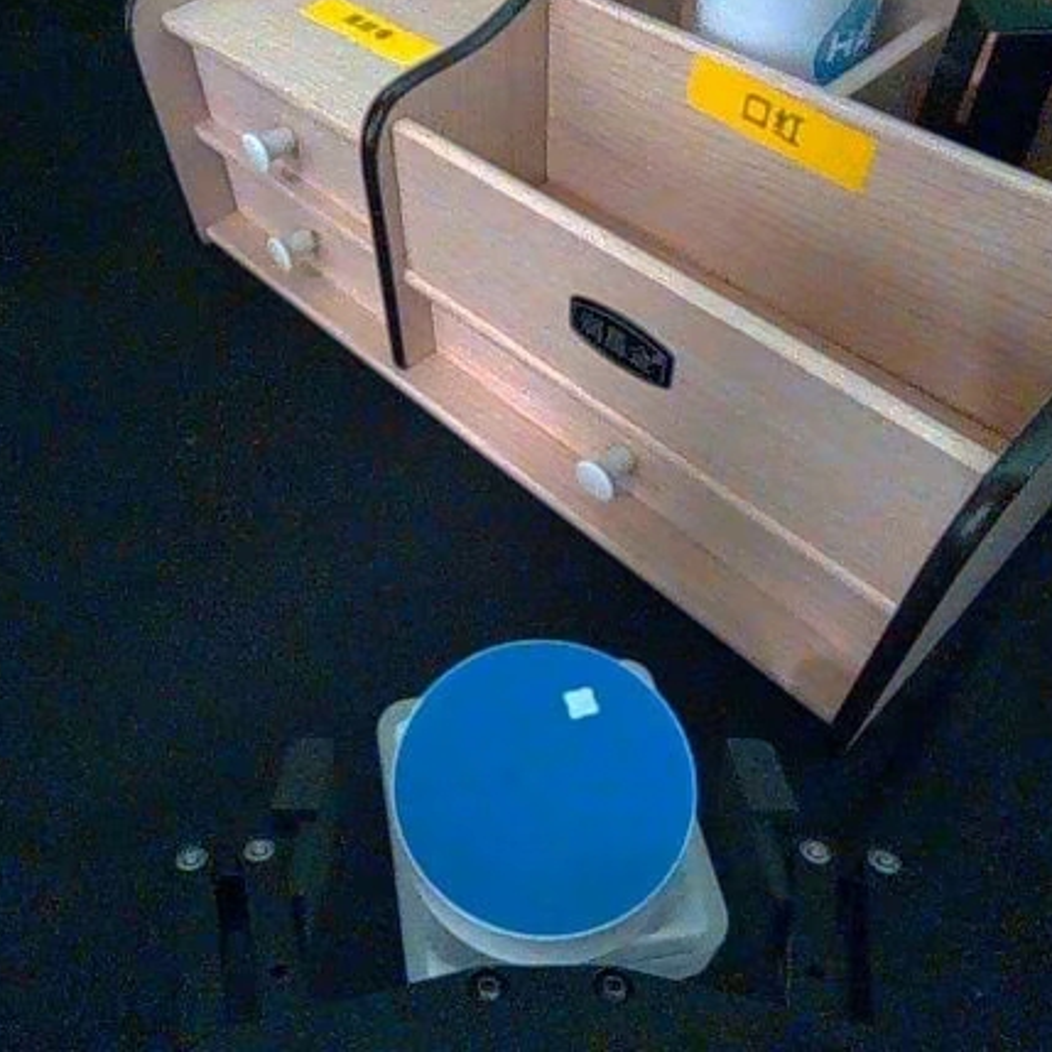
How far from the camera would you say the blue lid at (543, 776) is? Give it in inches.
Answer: 6.5 inches
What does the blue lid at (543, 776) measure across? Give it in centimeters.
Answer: 5.2 centimeters
